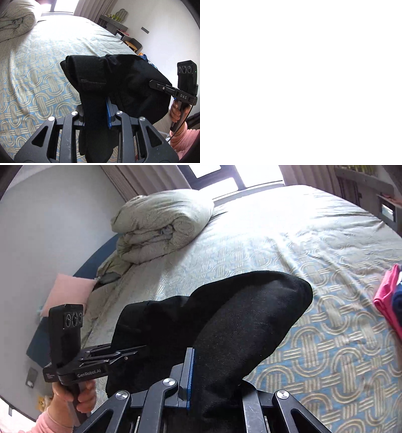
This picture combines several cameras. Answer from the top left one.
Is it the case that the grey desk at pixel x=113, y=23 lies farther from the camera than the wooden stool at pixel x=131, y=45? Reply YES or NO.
YES
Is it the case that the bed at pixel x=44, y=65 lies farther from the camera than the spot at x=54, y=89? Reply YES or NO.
YES
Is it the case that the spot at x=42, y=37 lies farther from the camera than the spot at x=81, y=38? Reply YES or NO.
NO
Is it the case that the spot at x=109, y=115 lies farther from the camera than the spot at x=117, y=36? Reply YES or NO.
NO
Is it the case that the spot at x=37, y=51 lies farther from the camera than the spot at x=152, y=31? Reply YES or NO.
NO
